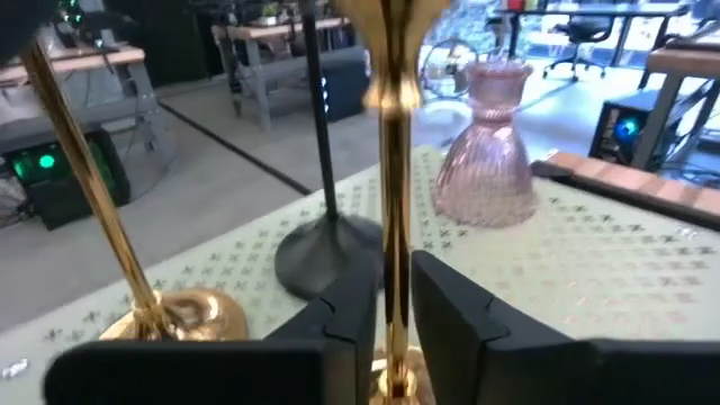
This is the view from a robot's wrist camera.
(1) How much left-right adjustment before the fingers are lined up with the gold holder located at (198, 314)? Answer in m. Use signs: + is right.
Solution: -0.085
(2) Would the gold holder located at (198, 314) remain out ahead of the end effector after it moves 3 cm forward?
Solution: Yes.
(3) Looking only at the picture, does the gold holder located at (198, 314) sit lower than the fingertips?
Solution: Yes.
